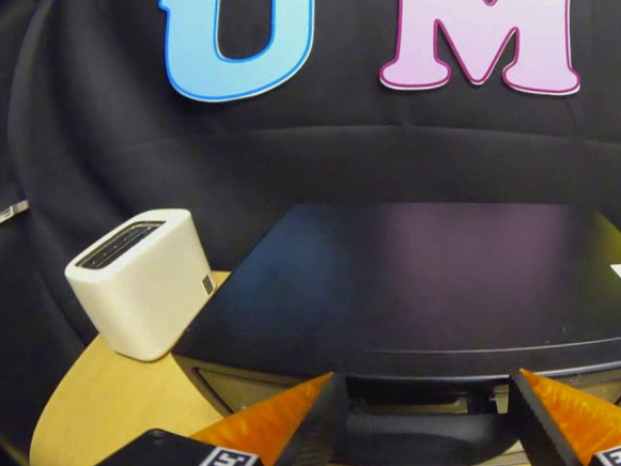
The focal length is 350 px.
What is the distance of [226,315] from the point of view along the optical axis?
0.208 m

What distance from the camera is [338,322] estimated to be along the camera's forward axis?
7.32 inches

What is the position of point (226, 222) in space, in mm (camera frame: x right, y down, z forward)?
(-179, -23, 722)

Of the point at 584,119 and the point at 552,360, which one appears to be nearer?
the point at 552,360

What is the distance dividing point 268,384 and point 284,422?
0.062 m

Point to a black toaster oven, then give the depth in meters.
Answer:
[434,284], 0.200 meters

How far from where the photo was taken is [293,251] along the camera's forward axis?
0.271 meters

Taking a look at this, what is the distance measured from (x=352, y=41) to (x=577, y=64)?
16.23 inches

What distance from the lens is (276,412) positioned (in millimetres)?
114

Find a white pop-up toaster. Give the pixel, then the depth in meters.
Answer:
[140, 284], 0.409 meters

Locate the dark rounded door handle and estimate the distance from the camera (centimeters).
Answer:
(423, 443), 11.9 centimeters

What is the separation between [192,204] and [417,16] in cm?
58.1

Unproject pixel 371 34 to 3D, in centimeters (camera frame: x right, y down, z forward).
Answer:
(7.1, -37.8, 49.5)

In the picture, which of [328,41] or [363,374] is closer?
[363,374]

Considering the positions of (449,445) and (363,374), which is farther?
(363,374)

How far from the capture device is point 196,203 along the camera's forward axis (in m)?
0.707

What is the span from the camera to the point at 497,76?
481mm

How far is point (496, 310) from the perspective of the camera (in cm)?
16.6

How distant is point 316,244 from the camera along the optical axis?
276 millimetres

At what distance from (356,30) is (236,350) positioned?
562 mm
